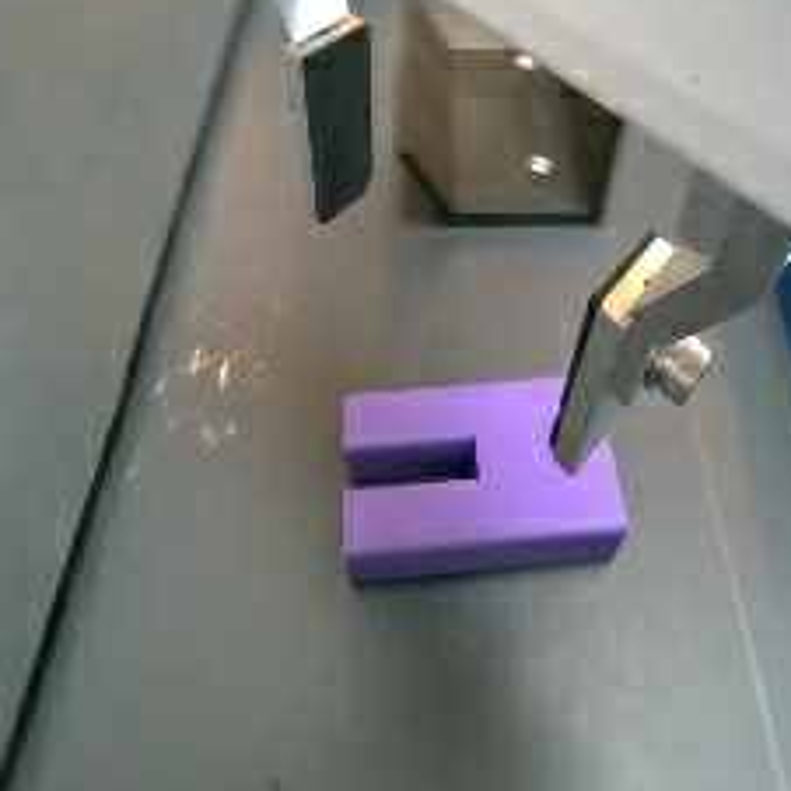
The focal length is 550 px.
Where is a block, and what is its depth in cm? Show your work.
Position in the image: (407, 456)
Edge pixels: (356, 489), (614, 466)
Span in pixels = √((614 - 356)² + (489 - 466)²) = 259 px
Real span ≈ 10.0 cm
Distance = focal length × real span / span in pixels = 550 × 10.0 / 259 = 21.2 cm
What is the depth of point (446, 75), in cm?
33.1
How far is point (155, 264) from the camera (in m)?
0.27
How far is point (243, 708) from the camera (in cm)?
18.8
